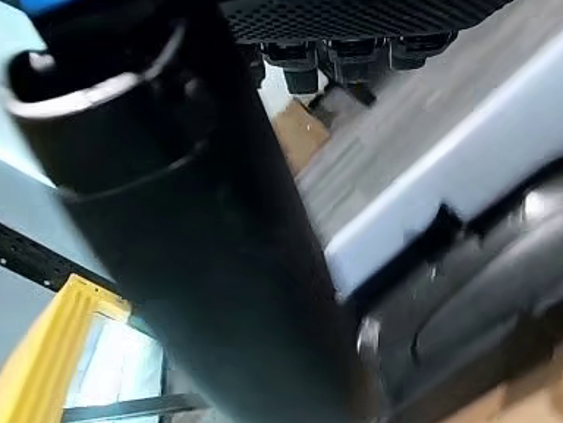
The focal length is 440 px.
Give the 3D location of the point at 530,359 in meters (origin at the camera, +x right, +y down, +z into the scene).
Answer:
(0.157, 0.093, 0.274)

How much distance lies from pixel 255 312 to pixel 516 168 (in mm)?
327

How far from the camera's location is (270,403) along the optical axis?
0.07 meters

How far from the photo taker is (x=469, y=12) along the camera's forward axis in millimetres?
58

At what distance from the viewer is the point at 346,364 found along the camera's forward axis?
0.239ft

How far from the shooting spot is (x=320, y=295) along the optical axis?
0.214 feet

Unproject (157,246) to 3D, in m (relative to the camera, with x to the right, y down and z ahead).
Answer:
(-0.015, 0.004, 0.054)

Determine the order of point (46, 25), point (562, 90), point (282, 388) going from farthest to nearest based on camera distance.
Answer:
point (562, 90), point (282, 388), point (46, 25)

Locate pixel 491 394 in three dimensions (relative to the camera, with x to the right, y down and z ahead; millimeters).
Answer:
(137, 118, 284)

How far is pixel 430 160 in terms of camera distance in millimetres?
330

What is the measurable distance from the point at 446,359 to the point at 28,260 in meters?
0.57

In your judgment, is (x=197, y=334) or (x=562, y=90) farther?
(x=562, y=90)

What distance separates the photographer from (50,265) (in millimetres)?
646

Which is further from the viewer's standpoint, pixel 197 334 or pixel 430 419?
pixel 430 419

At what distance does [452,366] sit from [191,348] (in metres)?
0.27

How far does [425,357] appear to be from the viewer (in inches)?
12.35

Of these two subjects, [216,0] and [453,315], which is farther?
[453,315]

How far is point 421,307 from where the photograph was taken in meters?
0.34

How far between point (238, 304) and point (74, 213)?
0.075 ft

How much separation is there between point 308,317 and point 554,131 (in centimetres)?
32.7

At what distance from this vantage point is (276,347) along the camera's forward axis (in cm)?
6.4

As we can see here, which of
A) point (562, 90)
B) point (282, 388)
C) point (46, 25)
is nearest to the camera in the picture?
point (46, 25)
